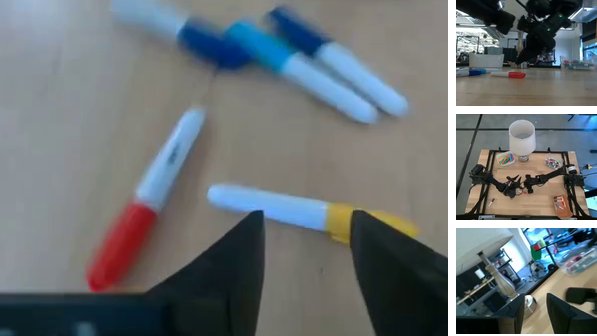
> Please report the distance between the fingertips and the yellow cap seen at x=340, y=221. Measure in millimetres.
30
